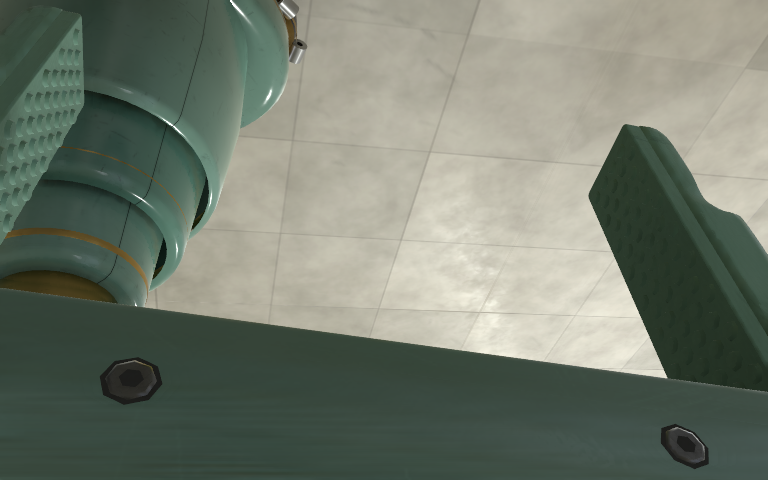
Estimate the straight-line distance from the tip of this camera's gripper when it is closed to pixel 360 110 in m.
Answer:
1.360

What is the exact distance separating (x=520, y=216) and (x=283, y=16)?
0.895m

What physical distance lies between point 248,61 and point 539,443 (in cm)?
106.4

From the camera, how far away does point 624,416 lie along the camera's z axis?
0.068 m

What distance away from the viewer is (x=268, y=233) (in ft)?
5.760

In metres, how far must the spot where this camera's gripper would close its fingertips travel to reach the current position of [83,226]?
0.629

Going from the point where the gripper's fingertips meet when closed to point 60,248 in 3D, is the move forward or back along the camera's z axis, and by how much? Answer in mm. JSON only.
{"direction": "forward", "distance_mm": 534}

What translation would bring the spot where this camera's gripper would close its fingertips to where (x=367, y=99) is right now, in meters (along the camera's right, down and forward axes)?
(-0.029, -0.262, 1.318)

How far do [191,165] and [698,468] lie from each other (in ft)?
2.692

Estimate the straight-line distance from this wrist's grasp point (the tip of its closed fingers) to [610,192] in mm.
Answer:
56

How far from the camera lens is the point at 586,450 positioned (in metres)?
0.064

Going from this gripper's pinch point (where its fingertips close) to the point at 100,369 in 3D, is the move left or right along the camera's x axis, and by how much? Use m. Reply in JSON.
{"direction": "left", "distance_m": 0.018}

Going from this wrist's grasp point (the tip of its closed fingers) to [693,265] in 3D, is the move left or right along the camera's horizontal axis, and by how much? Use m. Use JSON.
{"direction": "right", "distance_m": 0.057}

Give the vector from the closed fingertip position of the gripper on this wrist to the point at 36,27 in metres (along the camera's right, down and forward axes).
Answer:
(-0.056, -0.011, -0.025)

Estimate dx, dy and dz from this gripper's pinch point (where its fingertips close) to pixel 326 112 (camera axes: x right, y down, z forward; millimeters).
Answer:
(-114, -238, 1333)

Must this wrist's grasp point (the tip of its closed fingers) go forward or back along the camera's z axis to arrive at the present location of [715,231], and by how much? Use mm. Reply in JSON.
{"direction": "back", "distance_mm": 26}

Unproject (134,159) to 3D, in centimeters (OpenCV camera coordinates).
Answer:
(-26.2, -8.5, 75.2)

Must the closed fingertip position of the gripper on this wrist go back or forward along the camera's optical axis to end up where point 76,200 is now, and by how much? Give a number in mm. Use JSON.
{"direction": "forward", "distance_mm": 569}

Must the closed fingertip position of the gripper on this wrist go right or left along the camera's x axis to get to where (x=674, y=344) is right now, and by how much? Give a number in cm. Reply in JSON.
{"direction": "right", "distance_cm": 5.5}

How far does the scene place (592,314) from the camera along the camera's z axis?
2.179 metres
